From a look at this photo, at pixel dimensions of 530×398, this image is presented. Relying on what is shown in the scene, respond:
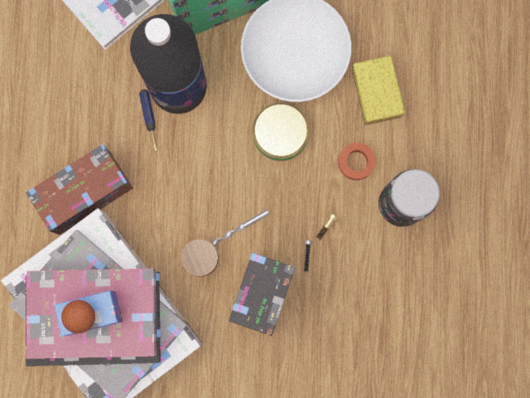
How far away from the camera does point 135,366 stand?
140.1cm

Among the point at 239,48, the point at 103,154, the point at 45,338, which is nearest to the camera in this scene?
the point at 45,338

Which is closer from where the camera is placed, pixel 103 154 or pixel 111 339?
pixel 111 339

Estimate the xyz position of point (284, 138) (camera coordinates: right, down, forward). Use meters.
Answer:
(0.029, -0.090, 1.504)

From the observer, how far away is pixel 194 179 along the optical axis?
1.532 meters

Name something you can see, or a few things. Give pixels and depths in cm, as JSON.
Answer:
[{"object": "bottle", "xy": [169, 62], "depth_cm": 128.7}]

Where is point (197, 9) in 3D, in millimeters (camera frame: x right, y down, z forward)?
(-96, -270, 1439)

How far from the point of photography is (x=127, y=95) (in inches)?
60.86

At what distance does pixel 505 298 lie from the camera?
4.968 feet

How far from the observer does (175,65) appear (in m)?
1.295

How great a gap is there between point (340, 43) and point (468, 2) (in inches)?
8.42

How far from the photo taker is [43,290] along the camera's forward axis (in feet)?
4.460

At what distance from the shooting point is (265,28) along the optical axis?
154.3 centimetres

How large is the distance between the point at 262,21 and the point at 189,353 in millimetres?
511

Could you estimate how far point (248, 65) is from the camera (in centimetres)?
151.8

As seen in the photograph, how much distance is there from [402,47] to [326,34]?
4.68 inches

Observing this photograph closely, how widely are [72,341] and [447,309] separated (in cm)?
55.7

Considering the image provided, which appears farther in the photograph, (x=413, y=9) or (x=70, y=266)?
(x=413, y=9)
